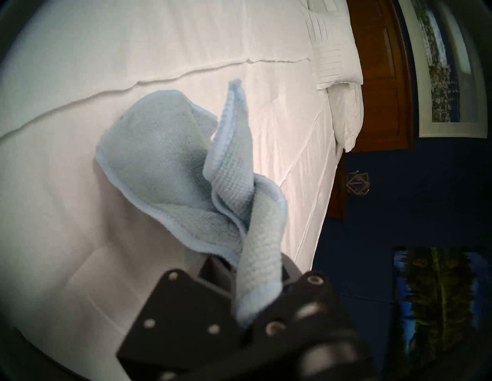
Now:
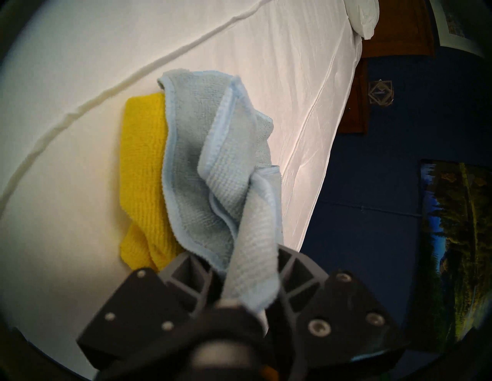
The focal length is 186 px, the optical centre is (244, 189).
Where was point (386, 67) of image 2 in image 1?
[363, 161]
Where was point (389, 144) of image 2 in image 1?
[365, 232]
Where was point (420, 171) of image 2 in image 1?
[393, 258]
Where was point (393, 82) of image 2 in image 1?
[369, 174]
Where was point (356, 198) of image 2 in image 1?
[336, 284]
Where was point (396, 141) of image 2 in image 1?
[371, 229]
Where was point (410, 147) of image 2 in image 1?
[384, 235]
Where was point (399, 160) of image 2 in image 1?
[374, 248]
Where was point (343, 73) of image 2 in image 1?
[325, 191]
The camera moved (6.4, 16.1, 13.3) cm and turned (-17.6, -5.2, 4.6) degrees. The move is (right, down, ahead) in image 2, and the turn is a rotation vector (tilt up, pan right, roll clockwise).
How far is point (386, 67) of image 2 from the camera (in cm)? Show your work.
In image 1: (363, 161)
Lens distortion: too large to triangulate
Depth ≈ 126.7 cm
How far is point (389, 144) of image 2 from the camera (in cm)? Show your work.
In image 1: (365, 232)
Lens distortion: too large to triangulate
Depth ≈ 126.2 cm
